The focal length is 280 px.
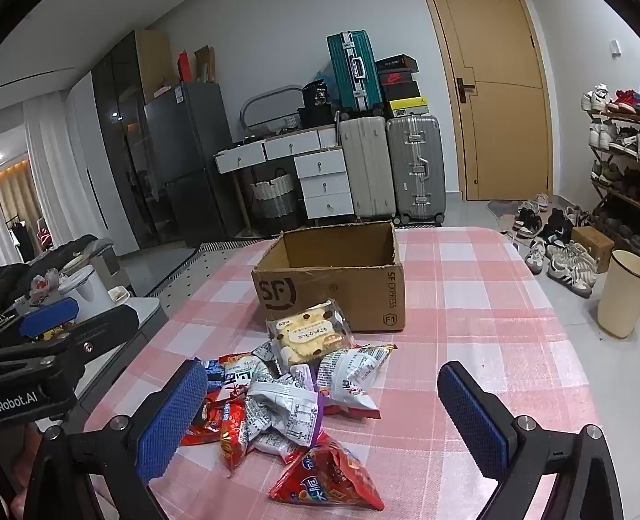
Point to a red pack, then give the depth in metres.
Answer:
(328, 472), 0.186 metres

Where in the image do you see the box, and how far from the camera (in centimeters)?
[332, 272], 38.9 centimeters

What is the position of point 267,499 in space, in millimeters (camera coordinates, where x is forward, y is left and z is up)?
(216, 59, -257)

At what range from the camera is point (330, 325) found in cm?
34.3

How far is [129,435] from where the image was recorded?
53 mm

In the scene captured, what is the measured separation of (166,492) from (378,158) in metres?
2.173

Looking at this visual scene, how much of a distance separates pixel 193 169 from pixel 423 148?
2.008 m

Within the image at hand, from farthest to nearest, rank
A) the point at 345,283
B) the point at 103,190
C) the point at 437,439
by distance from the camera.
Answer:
the point at 103,190, the point at 345,283, the point at 437,439

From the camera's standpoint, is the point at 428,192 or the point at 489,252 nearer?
the point at 489,252

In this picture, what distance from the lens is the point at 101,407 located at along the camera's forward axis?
13.85 inches

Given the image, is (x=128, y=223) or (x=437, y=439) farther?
(x=128, y=223)

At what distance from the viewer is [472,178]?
7.696 ft

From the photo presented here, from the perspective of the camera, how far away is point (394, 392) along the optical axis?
0.323 m

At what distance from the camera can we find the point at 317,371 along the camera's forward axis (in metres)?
0.325

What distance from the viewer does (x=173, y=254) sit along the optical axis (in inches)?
110.50

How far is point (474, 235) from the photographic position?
0.666 metres

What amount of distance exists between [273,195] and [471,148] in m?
1.888

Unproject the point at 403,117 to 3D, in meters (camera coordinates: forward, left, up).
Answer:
(1.840, -0.615, 1.080)

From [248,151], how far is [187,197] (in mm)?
817
